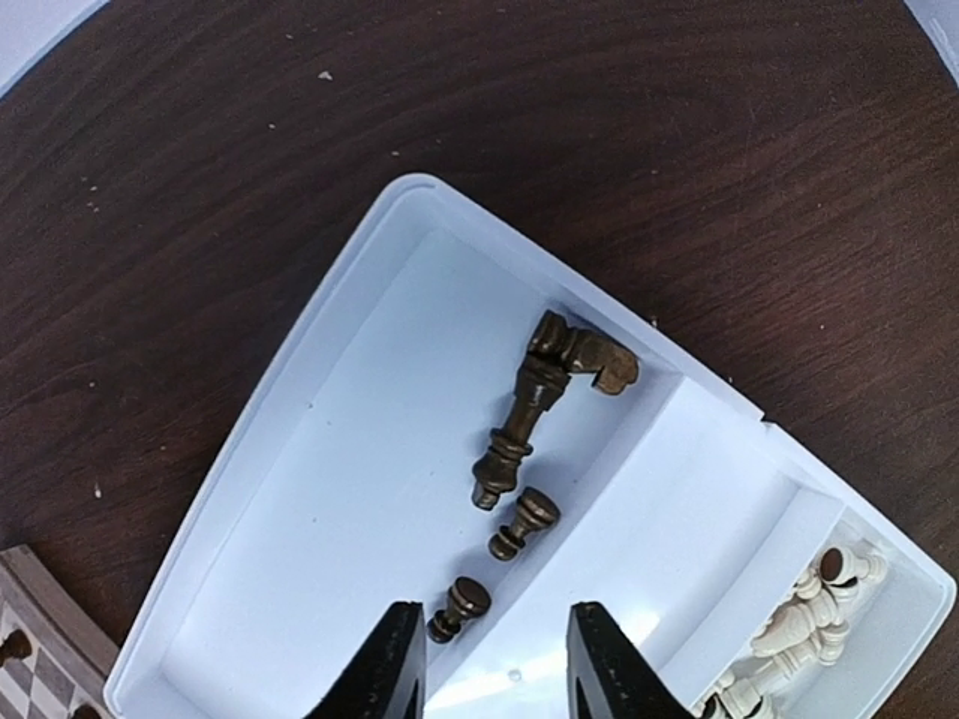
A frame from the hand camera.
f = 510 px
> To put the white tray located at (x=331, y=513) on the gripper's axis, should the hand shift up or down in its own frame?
down
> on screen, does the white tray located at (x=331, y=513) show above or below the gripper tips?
above
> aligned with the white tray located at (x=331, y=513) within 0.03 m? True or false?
false
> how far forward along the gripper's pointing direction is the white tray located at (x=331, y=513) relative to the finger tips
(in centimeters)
8.0
